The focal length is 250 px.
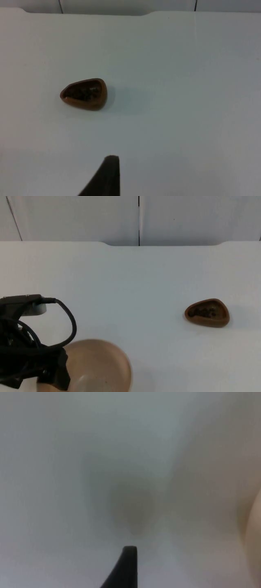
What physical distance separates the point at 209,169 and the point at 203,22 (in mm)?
438

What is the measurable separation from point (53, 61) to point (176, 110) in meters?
0.317

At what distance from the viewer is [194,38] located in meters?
0.639

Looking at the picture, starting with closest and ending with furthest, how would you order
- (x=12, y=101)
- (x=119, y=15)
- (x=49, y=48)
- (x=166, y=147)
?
(x=166, y=147) → (x=12, y=101) → (x=49, y=48) → (x=119, y=15)

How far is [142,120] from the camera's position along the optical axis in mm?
476

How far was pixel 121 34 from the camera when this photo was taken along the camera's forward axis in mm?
664

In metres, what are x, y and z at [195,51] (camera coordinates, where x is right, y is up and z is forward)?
(0.159, 0.131, 0.606)

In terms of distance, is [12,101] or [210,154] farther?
[12,101]

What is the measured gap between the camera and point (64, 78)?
22.03 inches

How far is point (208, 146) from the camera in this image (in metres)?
0.433

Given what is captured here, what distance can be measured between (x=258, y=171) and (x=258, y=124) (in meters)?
0.095

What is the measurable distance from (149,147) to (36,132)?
8.38 inches

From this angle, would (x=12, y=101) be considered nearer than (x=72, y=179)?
No

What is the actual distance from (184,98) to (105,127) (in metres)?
0.171

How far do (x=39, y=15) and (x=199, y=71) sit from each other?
1.637 ft

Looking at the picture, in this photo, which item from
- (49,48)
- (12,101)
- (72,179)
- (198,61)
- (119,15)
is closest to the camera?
(72,179)

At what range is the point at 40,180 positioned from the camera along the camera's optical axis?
1.329ft

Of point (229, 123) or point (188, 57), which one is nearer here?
point (229, 123)

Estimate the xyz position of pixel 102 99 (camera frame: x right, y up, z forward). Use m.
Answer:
(-0.054, 0.011, 0.484)

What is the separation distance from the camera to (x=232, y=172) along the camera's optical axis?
0.401 metres

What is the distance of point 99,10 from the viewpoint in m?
0.754

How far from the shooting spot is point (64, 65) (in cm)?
59.0

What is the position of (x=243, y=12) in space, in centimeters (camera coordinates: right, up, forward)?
(32.1, 26.0, 70.7)
